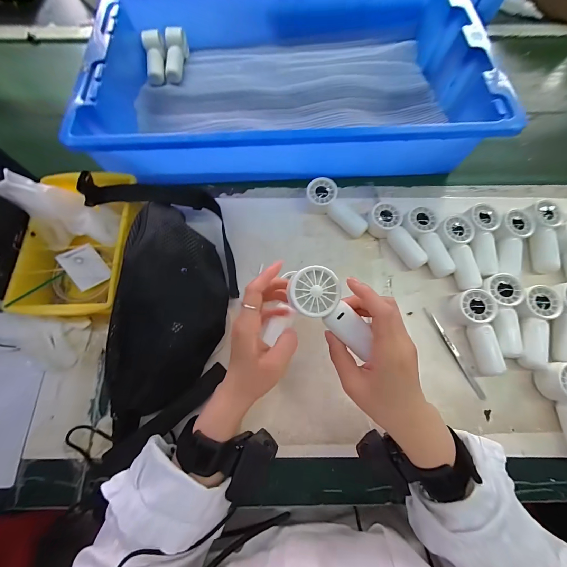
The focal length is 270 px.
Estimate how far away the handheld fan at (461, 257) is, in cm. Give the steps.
Endpoints: (452, 215), (476, 288)
Actual size ≈ 11.4 cm
Size in pixels = √((476 - 452)² + (288 - 215)²) = 77 px
Depth = focal length · actual size / size in pixels = 270 · 11.4 / 77 = 40.0 cm
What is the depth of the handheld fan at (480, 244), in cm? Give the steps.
Endpoints: (480, 203), (493, 274)
Actual size ≈ 10.9 cm
Size in pixels = √((493 - 480)² + (274 - 203)²) = 72 px
Depth = focal length · actual size / size in pixels = 270 · 10.9 / 72 = 40.9 cm
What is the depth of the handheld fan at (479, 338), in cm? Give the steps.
Endpoints: (465, 290), (503, 372)
Actual size ≈ 12.2 cm
Size in pixels = √((503 - 465)² + (372 - 290)²) = 90 px
Depth = focal length · actual size / size in pixels = 270 · 12.2 / 90 = 36.6 cm
